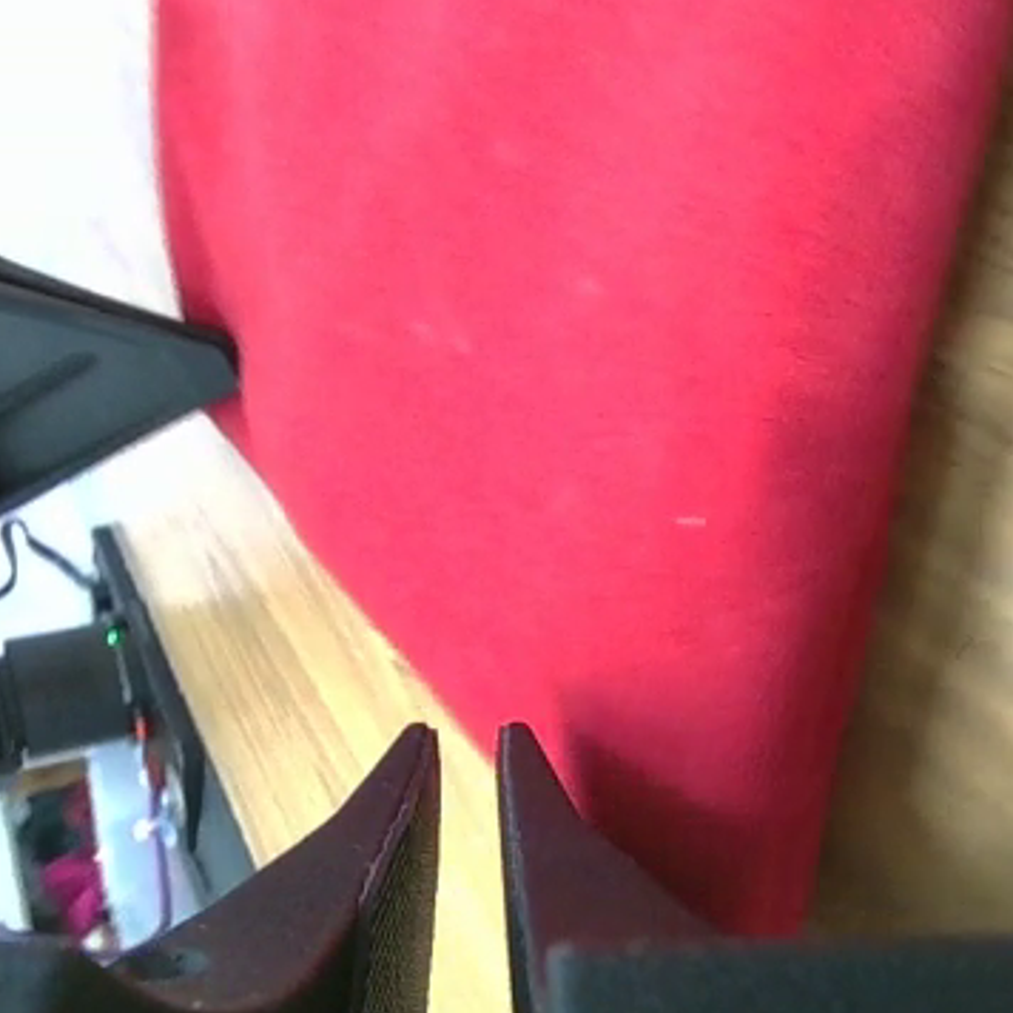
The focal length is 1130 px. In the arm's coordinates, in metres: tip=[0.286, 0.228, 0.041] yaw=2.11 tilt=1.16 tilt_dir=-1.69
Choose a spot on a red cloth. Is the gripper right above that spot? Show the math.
Red cloth: at (567, 209)
Going straight down, the gripper lands at: (576, 720)
Error right in the image: about -0.002 m
Error up in the image: about 0.068 m
Image right, in the arm's axes = (cos(yaw), sin(yaw)) = (cos(2.11), sin(2.11)) = (-0.513, 0.858)
Image up, in the arm's axes = (-sin(yaw), cos(yaw)) = (-0.858, -0.513)
Move = error right * image right + error up * image up = -0.002 * (-0.513, 0.858) + 0.068 * (-0.858, -0.513) = (-0.057, -0.037) m
Target = tip + move = (0.286, 0.228) + (-0.057, -0.037) = (0.229, 0.191) m
Distance to move = sqrt((-0.057)^2 + (-0.037)^2) = 0.068 m
Lined up (within 0.02 m)? 0.068 >= 0.02, so no
